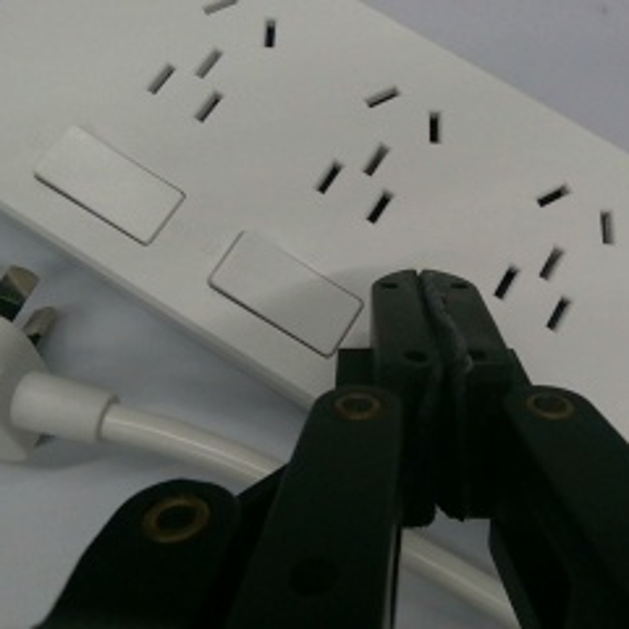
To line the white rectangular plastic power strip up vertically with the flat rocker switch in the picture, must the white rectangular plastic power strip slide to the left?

Yes.

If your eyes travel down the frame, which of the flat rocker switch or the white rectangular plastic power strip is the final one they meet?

The flat rocker switch.

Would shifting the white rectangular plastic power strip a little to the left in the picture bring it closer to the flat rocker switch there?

Yes.

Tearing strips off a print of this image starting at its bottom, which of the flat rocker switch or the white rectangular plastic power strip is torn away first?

The flat rocker switch.

